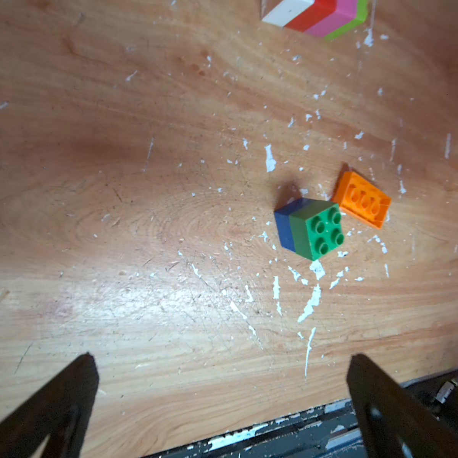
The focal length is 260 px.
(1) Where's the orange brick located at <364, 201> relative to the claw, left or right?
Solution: right
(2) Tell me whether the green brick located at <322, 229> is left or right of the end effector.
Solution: right
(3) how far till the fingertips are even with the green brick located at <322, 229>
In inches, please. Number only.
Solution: 4
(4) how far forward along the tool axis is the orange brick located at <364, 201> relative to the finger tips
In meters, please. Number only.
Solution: 0.16
